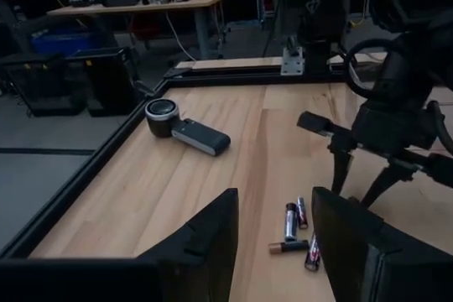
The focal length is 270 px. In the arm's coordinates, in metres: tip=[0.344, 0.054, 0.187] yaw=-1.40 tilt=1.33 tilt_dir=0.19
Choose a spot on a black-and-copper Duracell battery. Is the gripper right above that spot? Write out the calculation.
Black-and-copper Duracell battery: pixel (291, 206)
Spot straight below the gripper: below the image
Gap right in the image: about 0.032 m
Gap up in the image: about 0.160 m
Image right, in the arm's axes = (cos(yaw), sin(yaw)) = (cos(-1.40), sin(-1.40)) = (0.170, -0.985)
Image up, in the arm's axes = (-sin(yaw), cos(yaw)) = (0.985, 0.170)
Move = gap right * image right + gap up * image up = 0.032 * (0.170, -0.985) + 0.160 * (0.985, 0.170) = (0.163, -0.004) m
Target = tip + move = (0.344, 0.054) + (0.163, -0.004) = (0.507, 0.050) m
Distance to move = sqrt(0.163^2 + (-0.004)^2) = 0.163 m
Lined up (within 0.02 m)? 0.163 >= 0.02, so no
